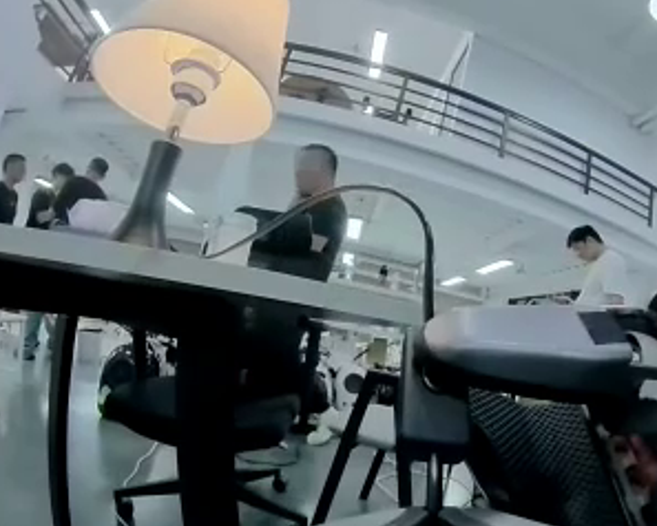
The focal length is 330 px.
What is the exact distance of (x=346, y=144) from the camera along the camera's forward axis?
337.4 cm

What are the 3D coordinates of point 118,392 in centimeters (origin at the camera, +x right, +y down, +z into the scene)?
(-57.5, 30.6, 82.7)

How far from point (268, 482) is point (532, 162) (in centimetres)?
400.8

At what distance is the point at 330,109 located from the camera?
11.081 ft

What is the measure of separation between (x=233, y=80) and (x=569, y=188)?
413.0 cm

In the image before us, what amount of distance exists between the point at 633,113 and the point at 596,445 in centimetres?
606.9

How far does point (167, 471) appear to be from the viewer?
1202 mm

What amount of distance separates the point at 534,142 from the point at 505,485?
4.476 meters

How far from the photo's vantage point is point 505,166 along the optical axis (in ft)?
10.855

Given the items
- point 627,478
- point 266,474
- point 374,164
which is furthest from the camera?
point 374,164

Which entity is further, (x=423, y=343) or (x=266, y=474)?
(x=266, y=474)

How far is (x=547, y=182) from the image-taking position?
129.94 inches

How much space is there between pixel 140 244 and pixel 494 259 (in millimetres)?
4526

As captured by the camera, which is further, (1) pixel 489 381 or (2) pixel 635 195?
(2) pixel 635 195

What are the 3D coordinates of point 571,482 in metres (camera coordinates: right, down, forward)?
(0.095, 0.086, 0.090)

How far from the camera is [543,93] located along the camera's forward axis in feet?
12.177

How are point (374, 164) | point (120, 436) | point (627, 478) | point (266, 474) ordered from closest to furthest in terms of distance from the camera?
point (627, 478)
point (266, 474)
point (120, 436)
point (374, 164)

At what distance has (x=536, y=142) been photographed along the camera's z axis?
355.4 cm

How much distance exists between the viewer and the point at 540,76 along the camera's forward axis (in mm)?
3764

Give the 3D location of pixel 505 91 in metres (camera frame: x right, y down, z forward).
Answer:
(2.010, -2.236, 3.707)

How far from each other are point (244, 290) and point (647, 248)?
512.6 centimetres

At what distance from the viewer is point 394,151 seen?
11.033 feet

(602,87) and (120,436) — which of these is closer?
(120,436)
